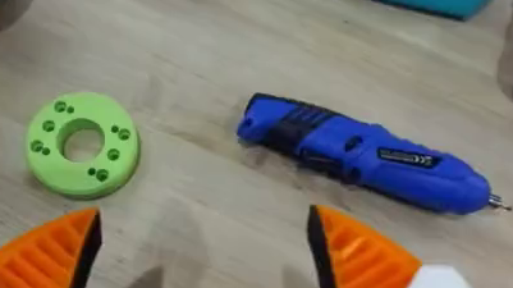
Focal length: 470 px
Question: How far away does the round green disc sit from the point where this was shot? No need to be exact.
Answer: 15 in

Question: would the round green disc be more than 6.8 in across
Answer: no

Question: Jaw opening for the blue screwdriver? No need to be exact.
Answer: 2 in

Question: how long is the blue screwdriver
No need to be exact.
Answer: 9 in

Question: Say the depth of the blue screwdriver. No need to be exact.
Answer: 14 in

